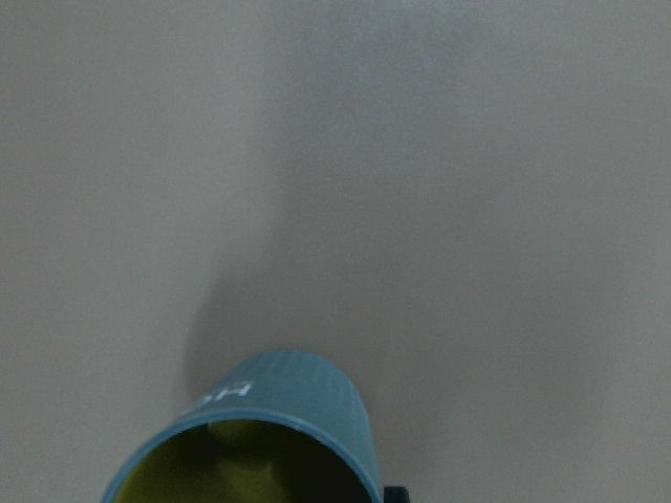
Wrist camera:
Please report the distance between the lens and the spot at column 226, row 231. Measure in inches. Roughly is fine.
9 inches

Please report the distance between the lens and the spot at column 6, row 300. Measure in inches. Roughly is fine.
9 inches

Please report the distance between the lens and the spot at column 336, row 445. Measure in inches. Roughly is fine.
6 inches

Please report the distance between the lens and the spot at column 614, row 202. Measure in inches. Roughly is fine.
9 inches

Please report the distance between the lens and the spot at column 90, row 355. Measure in inches. Roughly is fine.
9 inches

